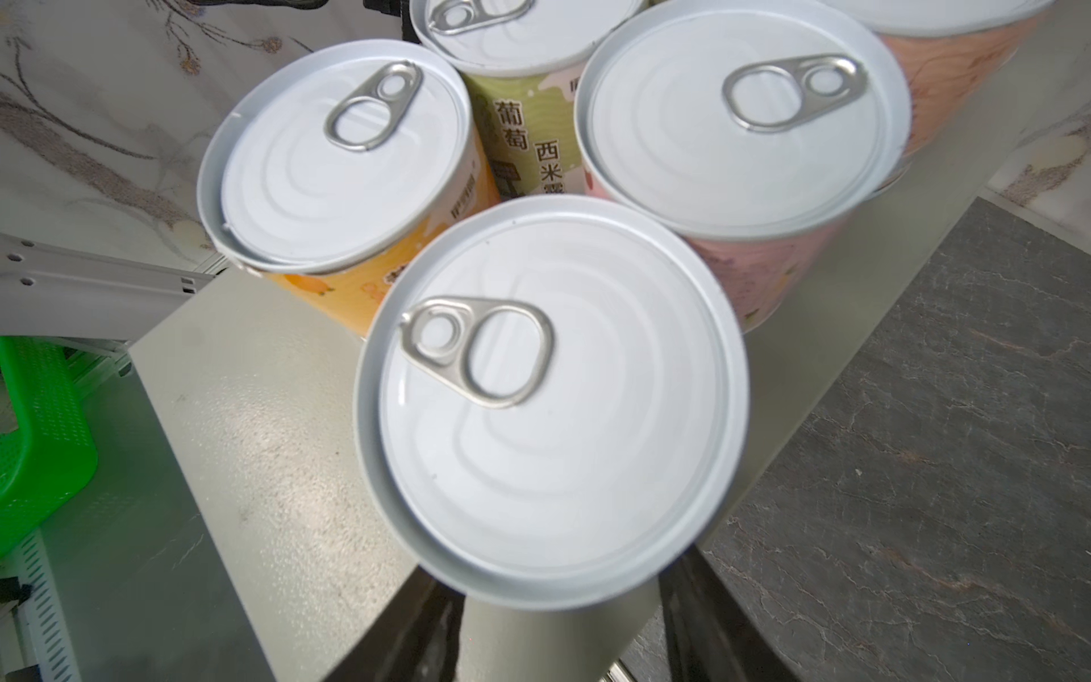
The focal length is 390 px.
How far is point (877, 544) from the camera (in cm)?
39.8
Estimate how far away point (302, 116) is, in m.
0.112
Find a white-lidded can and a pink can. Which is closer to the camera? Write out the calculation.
White-lidded can: at (551, 410), depth: about 7.3 cm
Pink can: at (744, 103), depth: about 9.6 cm
Depths: 7.3 < 9.6
Closer: white-lidded can
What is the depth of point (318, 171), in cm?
10.4
